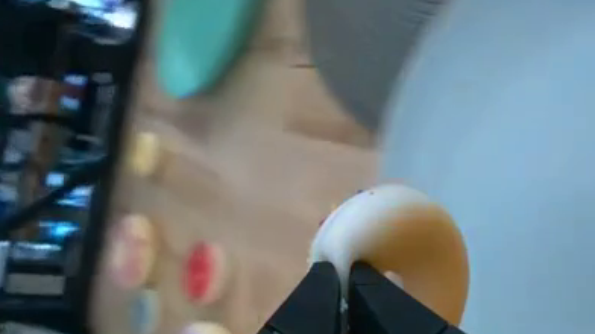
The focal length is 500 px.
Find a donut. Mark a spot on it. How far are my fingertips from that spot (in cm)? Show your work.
Where the fingertips would meet: at (350, 293), depth ≈ 10.9 cm
Donut: at (207, 266), depth ≈ 40.1 cm
Forward = object depth − fingertip depth = 40.1 − 10.9 = 29.2 cm
Right of the fingertips ≈ -8.7 cm
Down from the fingertips ≈ 2.8 cm
Total distance = √(forward² + right² + down²) = √(29.2² + (-8.7)² + 2.8²) = 30.6 cm
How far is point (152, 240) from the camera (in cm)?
50.2
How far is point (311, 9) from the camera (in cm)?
32.3
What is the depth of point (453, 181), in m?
0.211
